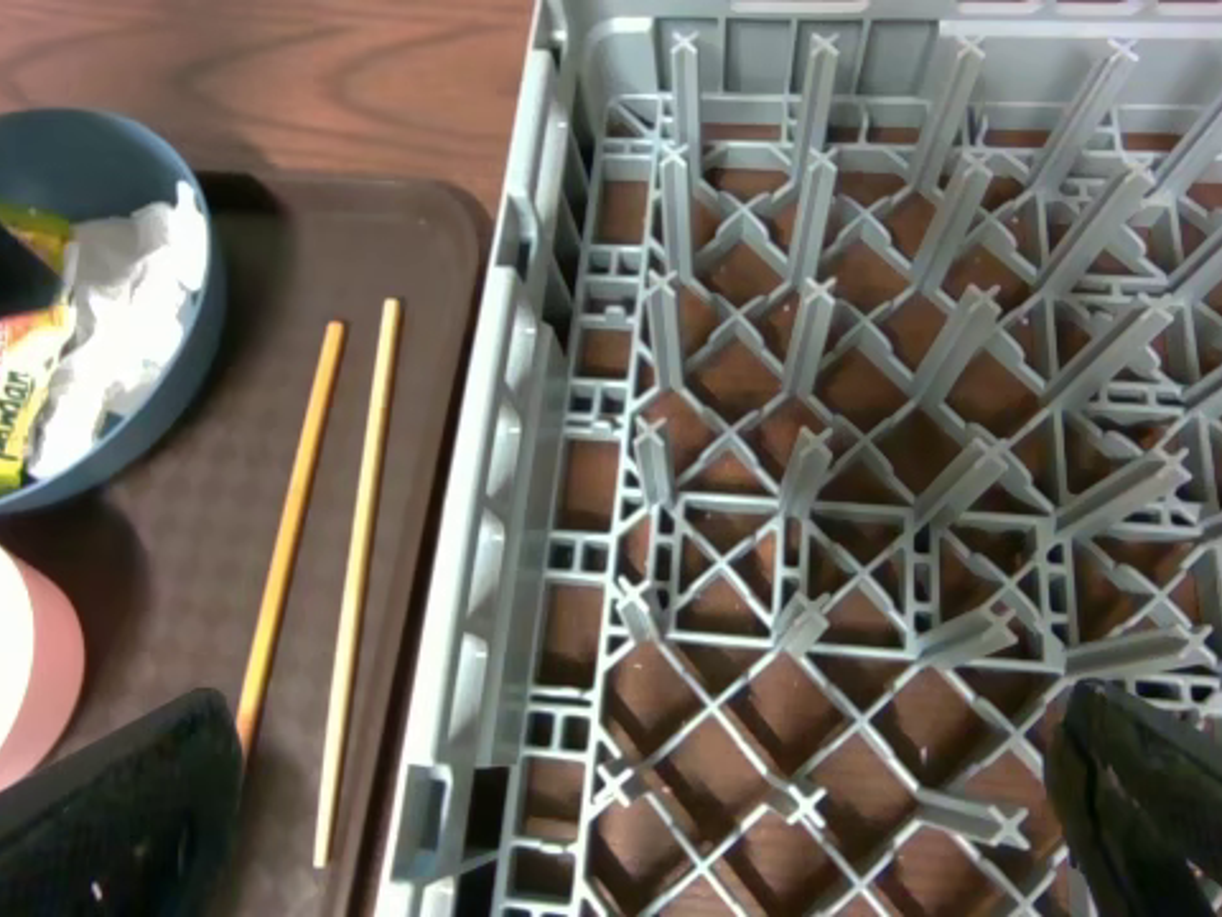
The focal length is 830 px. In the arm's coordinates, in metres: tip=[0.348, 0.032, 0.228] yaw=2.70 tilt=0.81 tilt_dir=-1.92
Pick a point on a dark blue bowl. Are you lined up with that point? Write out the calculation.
Dark blue bowl: at (82, 164)
Going straight down, the gripper lands at: (689, 774)
Gap right in the image ≈ -0.285 m
Gap up in the image ≈ 0.270 m
Image right, in the arm's axes = (cos(yaw), sin(yaw)) = (cos(2.70), sin(2.70)) = (-0.904, 0.427)
Image up, in the arm's axes = (-sin(yaw), cos(yaw)) = (-0.427, -0.904)
Move = gap right · image right + gap up · image up = -0.285 · (-0.904, 0.427) + 0.270 · (-0.427, -0.904) = (0.142, -0.366) m
New position = tip + move = (0.348, 0.032) + (0.142, -0.366) = (0.490, -0.334) m
Length of the move = √(0.142² + (-0.366)²) = 0.393 m
Lined up (within 0.02 m)? 0.393 ≥ 0.02, so no
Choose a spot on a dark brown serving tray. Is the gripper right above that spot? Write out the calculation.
Dark brown serving tray: at (156, 548)
Going straight down, the gripper lands at: (689, 774)
Gap right in the image ≈ -0.231 m
Gap up in the image ≈ 0.090 m
Image right, in the arm's axes = (cos(yaw), sin(yaw)) = (cos(2.70), sin(2.70)) = (-0.904, 0.427)
Image up, in the arm's axes = (-sin(yaw), cos(yaw)) = (-0.427, -0.904)
Move = gap right · image right + gap up · image up = -0.231 · (-0.904, 0.427) + 0.090 · (-0.427, -0.904) = (0.170, -0.180) m
New position = tip + move = (0.348, 0.032) + (0.170, -0.180) = (0.518, -0.148) m
Length of the move = √(0.170² + (-0.180)²) = 0.248 m
Lined up (within 0.02 m)? 0.248 ≥ 0.02, so no
